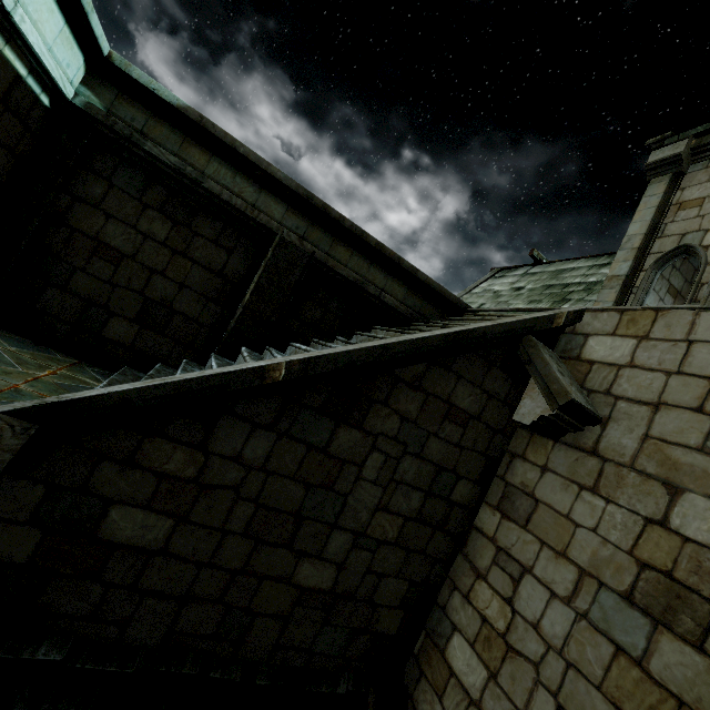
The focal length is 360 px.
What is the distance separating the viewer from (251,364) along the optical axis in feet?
10.9

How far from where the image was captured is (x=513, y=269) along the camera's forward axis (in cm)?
1580

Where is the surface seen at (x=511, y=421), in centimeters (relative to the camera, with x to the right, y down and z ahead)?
(207, 87, 468)

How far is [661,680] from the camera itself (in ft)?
8.79

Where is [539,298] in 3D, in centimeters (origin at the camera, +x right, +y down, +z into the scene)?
(600, -182, 1152)

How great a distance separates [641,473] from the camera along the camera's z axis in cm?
337

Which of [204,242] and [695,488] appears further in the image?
[204,242]

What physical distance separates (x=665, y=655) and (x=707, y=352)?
8.53ft

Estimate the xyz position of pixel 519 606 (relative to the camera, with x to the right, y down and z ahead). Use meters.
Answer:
(1.73, 2.64, 3.73)

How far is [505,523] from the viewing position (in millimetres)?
4270

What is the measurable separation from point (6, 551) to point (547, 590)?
16.0 ft

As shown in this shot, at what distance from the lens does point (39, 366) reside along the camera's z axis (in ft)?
13.4

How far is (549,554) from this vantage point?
3.71 meters

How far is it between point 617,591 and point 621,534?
483mm

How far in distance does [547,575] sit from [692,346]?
270 centimetres

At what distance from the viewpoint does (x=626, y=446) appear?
358 centimetres

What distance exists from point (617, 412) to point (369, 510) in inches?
114

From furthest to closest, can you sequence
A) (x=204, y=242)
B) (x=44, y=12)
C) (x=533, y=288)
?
(x=533, y=288)
(x=204, y=242)
(x=44, y=12)

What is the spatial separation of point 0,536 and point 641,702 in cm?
516

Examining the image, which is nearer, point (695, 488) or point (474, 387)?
point (695, 488)

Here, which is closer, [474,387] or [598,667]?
[598,667]

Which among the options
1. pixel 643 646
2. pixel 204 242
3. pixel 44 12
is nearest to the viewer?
pixel 643 646

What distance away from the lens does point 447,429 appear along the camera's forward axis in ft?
14.2
